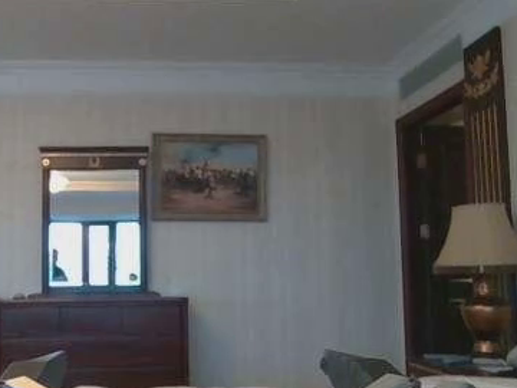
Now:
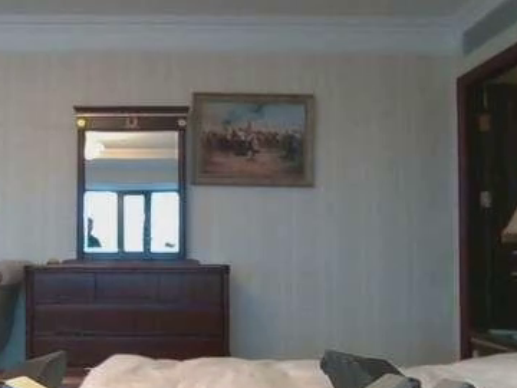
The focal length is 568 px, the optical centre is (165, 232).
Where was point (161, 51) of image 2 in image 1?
[122, 94]
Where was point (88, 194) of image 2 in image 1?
[52, 228]
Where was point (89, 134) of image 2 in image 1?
[54, 173]
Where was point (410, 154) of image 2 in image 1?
[355, 190]
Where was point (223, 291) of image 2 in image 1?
[182, 322]
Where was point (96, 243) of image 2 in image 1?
[61, 278]
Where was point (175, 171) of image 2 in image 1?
[137, 208]
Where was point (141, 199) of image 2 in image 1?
[106, 232]
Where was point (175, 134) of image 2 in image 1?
[136, 172]
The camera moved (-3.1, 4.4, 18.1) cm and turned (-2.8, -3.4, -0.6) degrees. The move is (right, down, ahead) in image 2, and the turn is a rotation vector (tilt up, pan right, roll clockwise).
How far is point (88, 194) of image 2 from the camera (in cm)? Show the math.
In image 1: (52, 228)
Lens distortion: small
Corrected for the turn = (52, 228) rotated by (2.8, 3.4, 0.6) degrees = (87, 199)
Parallax in y = 199 - 194 = 5 px, too small to triangulate
Depth ~ 368.2 cm
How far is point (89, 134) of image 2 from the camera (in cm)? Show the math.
In image 1: (54, 173)
Lens distortion: small
Corrected for the turn = (54, 173) rotated by (2.8, 3.4, 0.6) degrees = (89, 145)
Parallax in y = 145 - 134 = 11 px
Pixels from centre = 145 - 232 = -87 px
Depth = (focal length * move down - pixels from centre * move ahead) / parallax = (568 * 4.4 - (-87) * 18.1) / 11 = (2499.2 - (-1574.7)) / 11 = 4073.9 / 11 = 370.4 cm
